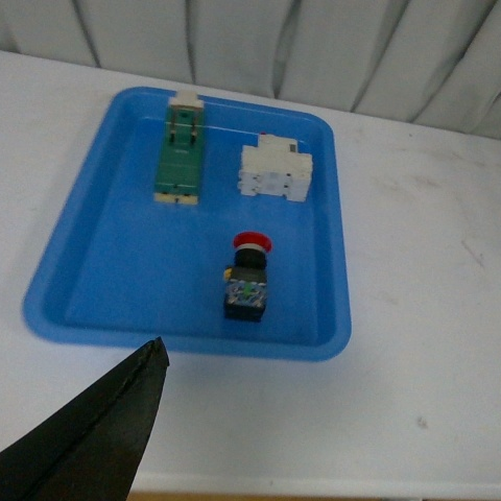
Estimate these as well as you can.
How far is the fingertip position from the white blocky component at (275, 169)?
about 35.3 cm
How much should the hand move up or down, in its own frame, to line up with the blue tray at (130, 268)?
down 13.0 cm
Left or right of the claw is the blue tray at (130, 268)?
left
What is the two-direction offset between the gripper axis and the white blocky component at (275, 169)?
left 2.6 cm, down 7.0 cm
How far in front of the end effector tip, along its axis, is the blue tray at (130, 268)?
about 24.7 cm
